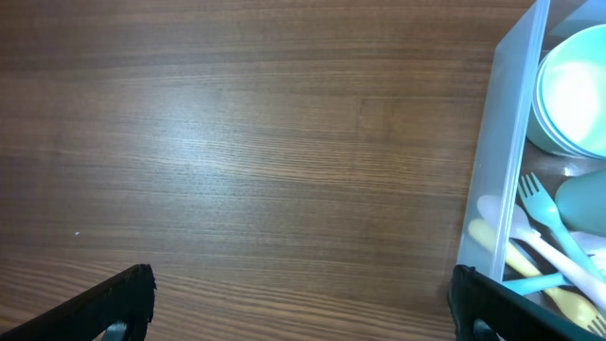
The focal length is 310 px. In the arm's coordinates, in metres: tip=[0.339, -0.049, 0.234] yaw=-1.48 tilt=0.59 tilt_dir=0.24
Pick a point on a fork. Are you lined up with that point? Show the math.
Fork: pixel (540, 204)
Spot straight below the gripper: (324, 230)
Gap right in the image ~ 0.222 m
Gap up in the image ~ 0.030 m
Image right, in the arm's axes = (cos(yaw), sin(yaw)) = (cos(-1.48), sin(-1.48)) = (0.091, -0.996)
Image up, in the arm's axes = (-sin(yaw), cos(yaw)) = (0.996, 0.091)
Move = gap right * image right + gap up * image up = 0.222 * (0.091, -0.996) + 0.030 * (0.996, 0.091) = (0.050, -0.218) m
Goal = tip + move = (0.339, -0.049) + (0.050, -0.218) = (0.389, -0.267) m
Distance to move = sqrt(0.050**2 + (-0.218)**2) = 0.224 m
Lined up (within 0.02 m)? 0.224 >= 0.02, so no
